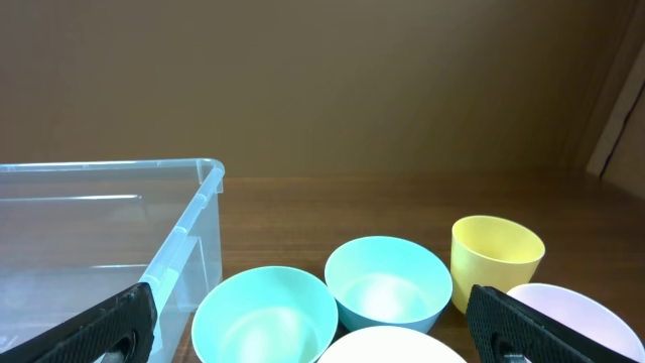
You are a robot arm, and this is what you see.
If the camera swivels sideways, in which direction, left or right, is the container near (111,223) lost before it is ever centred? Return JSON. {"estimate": "right"}
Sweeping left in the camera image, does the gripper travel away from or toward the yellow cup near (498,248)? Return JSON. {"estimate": "away from"}
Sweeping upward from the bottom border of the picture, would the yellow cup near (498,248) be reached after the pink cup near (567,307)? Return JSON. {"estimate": "yes"}
